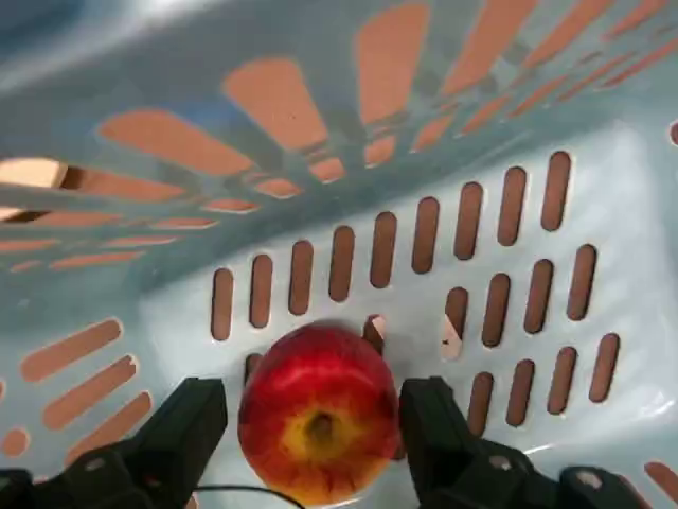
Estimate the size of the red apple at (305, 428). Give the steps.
Physical size ≈ 6.5 cm
Edge pixels: (259, 475), (378, 356)
Apparent size = √((378 − 259)² + (475 − 356)²) = 168 px
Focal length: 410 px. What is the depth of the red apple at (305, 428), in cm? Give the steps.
Depth = focal length × physical size / apparent size = 410 × 6.5 / 168 = 15.9 cm
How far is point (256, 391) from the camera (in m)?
0.157
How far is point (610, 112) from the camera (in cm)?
18.4
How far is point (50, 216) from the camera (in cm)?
8.8
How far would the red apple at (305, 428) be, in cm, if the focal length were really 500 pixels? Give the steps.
Depth = focal length × physical size / apparent size = 500 × 6.5 / 168 = 19.3 cm
